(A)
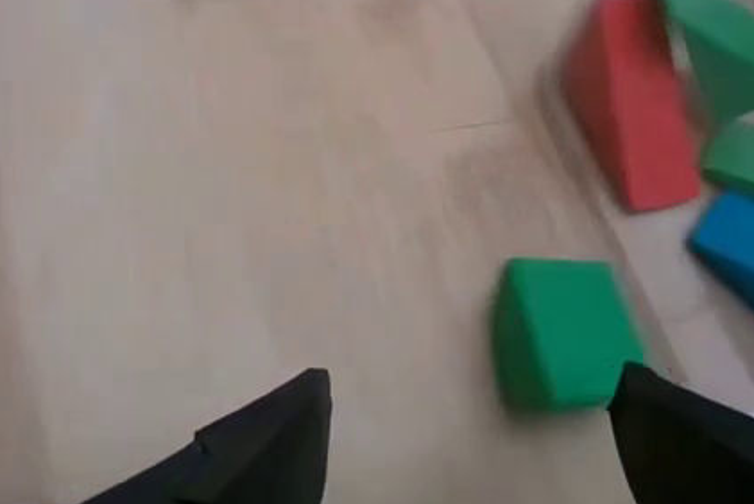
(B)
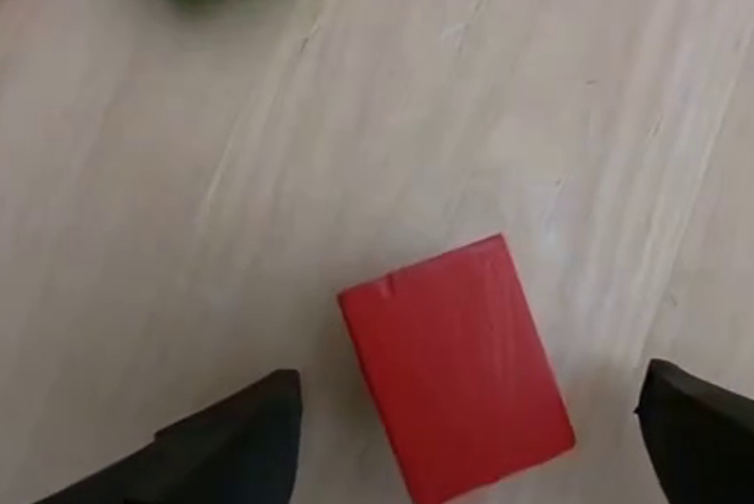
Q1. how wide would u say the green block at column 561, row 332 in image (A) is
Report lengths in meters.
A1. To grasp the green block at column 561, row 332 in image (A), the gripper must open about 0.036 meters.

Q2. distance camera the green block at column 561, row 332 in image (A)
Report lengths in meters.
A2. In camera coordinates, the green block at column 561, row 332 in image (A) has a depth of 0.135 meters.

